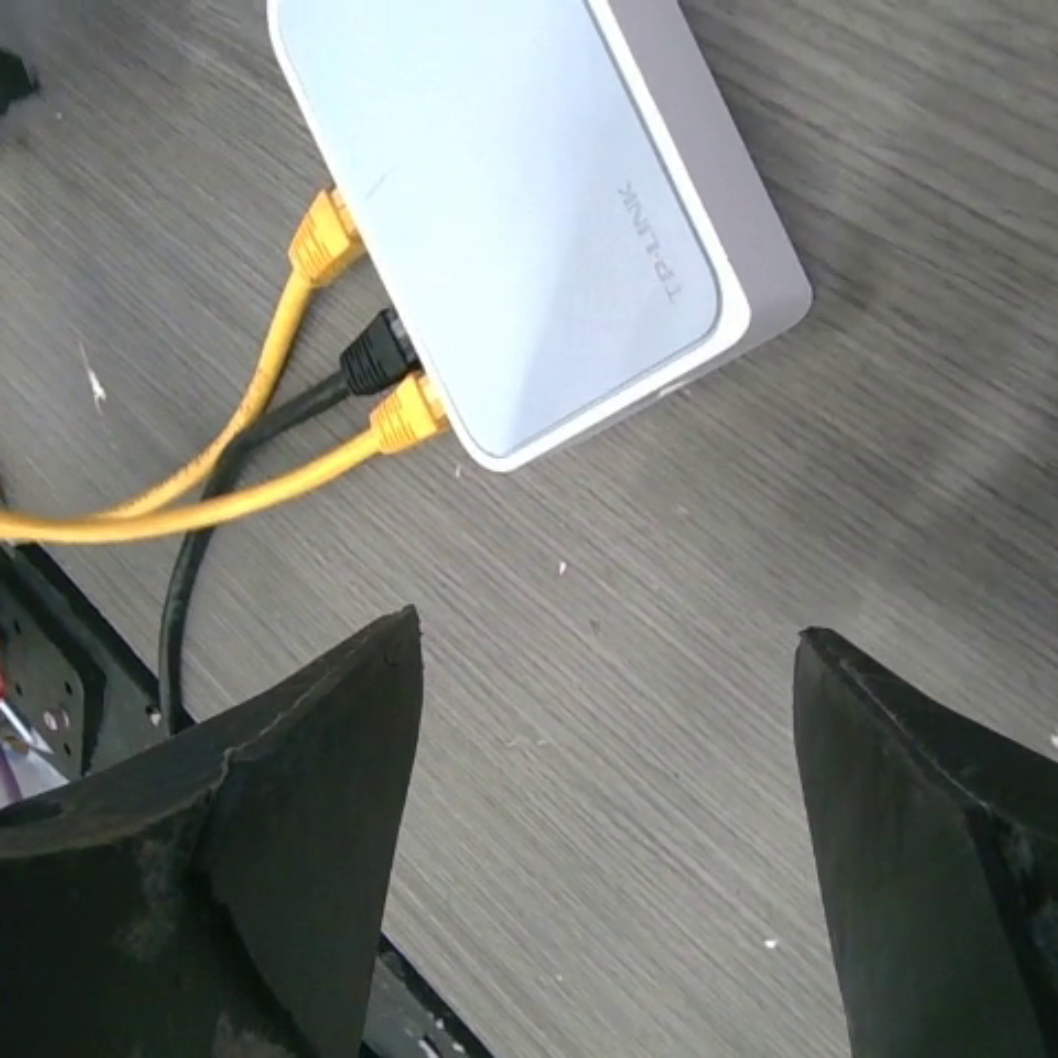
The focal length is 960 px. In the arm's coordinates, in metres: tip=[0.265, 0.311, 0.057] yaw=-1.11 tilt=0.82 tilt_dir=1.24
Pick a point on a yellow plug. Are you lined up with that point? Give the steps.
Yellow plug: pixel (327, 243)
Going straight down, the gripper lands at: (739, 560)
Offset right in the picture ~ -0.092 m
Offset up in the picture ~ 0.057 m
Picture right, in the arm's axes = (cos(yaw), sin(yaw)) = (cos(-1.11), sin(-1.11)) = (0.445, -0.896)
Picture up, in the arm's axes = (-sin(yaw), cos(yaw)) = (0.896, 0.445)
Move = offset right * picture right + offset up * picture up = -0.092 * (0.445, -0.896) + 0.057 * (0.896, 0.445) = (0.010, 0.108) m
New position = tip + move = (0.265, 0.311) + (0.010, 0.108) = (0.275, 0.419) m
Distance to move = sqrt(0.010**2 + 0.108**2) = 0.108 m
Lined up (within 0.02 m)? 0.108 >= 0.02, so no
